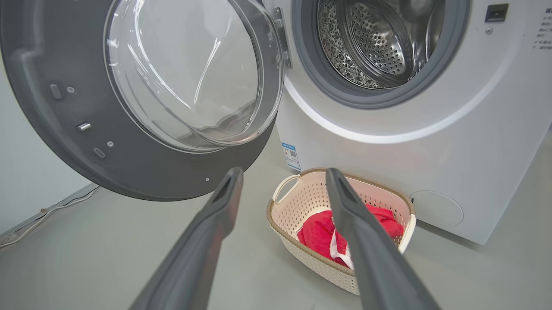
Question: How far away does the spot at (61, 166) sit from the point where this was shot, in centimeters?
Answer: About 94.3cm.

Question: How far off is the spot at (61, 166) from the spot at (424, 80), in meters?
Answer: They're about 1.381m apart.

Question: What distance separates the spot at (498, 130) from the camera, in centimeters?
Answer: It's 30.3cm away.

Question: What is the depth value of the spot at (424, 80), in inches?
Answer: Maybe 13.9in.

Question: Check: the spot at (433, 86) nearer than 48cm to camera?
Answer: Yes

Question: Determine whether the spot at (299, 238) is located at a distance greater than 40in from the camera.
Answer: No

